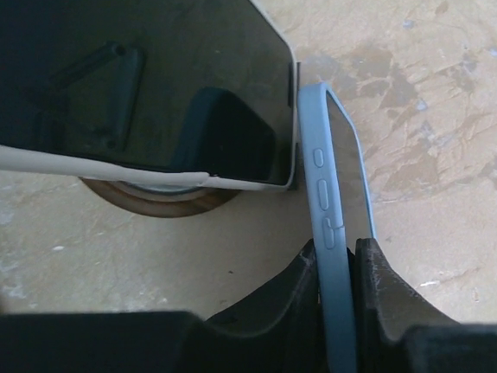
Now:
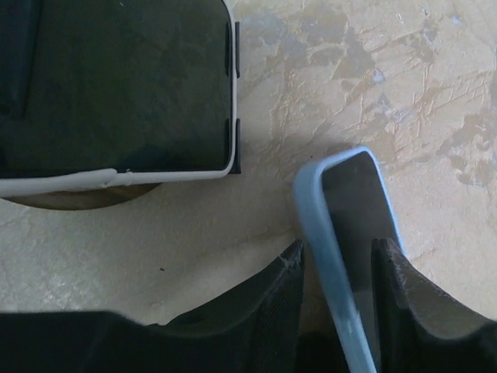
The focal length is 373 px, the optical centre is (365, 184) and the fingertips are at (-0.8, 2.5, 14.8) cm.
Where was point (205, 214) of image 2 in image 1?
[267, 225]
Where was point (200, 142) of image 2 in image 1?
[267, 159]
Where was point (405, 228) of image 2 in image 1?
[449, 246]
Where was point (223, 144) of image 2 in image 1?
[285, 163]
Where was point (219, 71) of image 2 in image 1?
[282, 104]
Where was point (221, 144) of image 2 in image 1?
[283, 163]
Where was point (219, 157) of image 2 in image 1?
[281, 173]
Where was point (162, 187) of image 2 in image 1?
[234, 200]
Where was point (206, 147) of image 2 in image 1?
[271, 164]
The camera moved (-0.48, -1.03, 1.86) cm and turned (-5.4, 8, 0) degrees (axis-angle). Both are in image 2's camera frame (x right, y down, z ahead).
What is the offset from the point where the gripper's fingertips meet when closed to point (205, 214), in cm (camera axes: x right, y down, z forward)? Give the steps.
In image 1: (267, 225)
Lens distortion: small
Corrected for the turn = (267, 225) rotated by (5.4, -8, 0) degrees = (210, 191)
Shift in y = 191 − 214 = -23 px
Pixels from centre = 191 − 184 = 7 px
Depth = (focal length × move down − pixels from centre × move ahead) ÷ shift = (373 × (-1.03) − 7 × 1.86) ÷ (-23) = (-384.19 − 13.02) ÷ (-23) = -397.21 ÷ (-23) = 17.3 cm
Right of the camera = (x − centre x) × depth ÷ focal length = (205 − 365) × 17.3 ÷ 373 = -7.4 cm
Down from the camera = (y − centre y) × depth ÷ focal length = (214 − 184) × 17.3 ÷ 373 = 1.4 cm
From the fingertips = (right, down, depth) − fingertips = (-7.4, 1.4, 17.3) − (-0.8, 2.5, 14.8) = (-6.6, -1.1, 2.5) cm
Would the fingertips close on that exact spot? no
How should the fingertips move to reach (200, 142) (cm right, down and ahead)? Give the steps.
In image 1: (267, 159)
Lens distortion: small
Corrected for the turn = (267, 159) rotated by (5.4, -8, 0) degrees = (207, 121)
Shift in y = 121 − 142 = -21 px
Pixels from centre = 121 − 184 = -63 px
Depth = (focal length × move down − pixels from centre × move ahead) ÷ shift = (373 × (-1.03) − (-63) × 1.86) ÷ (-21) = (-384.19 − (-117.18)) ÷ (-21) = -267.01 ÷ (-21) = 12.7 cm
Right of the camera = (x − centre x) × depth ÷ focal length = (200 − 365) × 12.7 ÷ 373 = -5.6 cm
Down from the camera = (y − centre y) × depth ÷ focal length = (142 − 184) × 12.7 ÷ 373 = -1.4 cm
From the fingertips = (right, down, depth) − fingertips = (-5.6, -1.4, 12.7) − (-0.8, 2.5, 14.8) = (-4.8, -3.9, -2.1) cm
Would the fingertips close on that exact spot? no
